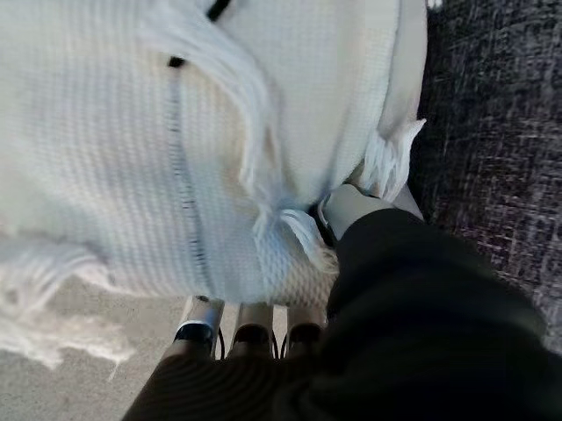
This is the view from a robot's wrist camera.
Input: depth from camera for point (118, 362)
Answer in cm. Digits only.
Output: 36.9
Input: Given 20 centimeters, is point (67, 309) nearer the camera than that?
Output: no
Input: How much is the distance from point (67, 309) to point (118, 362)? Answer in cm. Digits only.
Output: 9.9
